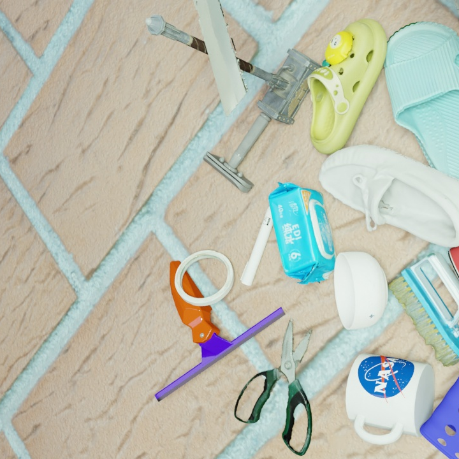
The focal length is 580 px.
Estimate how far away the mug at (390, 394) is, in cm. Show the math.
Edges: (385, 355), (385, 444)
True size across the view ≈ 11.3 cm
Apparent size = 444 - 355 = 89 px
Distance = focal length × true size / apparent size = 580 × 11.3 / 89 = 73.6 cm
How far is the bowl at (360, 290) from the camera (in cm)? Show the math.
Edges: (360, 251), (360, 329)
True size across the view ≈ 10.3 cm
Apparent size = 329 - 251 = 78 px
Distance = focal length × true size / apparent size = 580 × 10.3 / 78 = 76.6 cm
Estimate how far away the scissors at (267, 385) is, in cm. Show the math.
Edges: (291, 320), (292, 452)
True size across the view ≈ 20.0 cm
Apparent size = √((292 - 291)² + (452 - 320)²) = 132 px
Distance = focal length × true size / apparent size = 580 × 20.0 / 132 = 87.9 cm
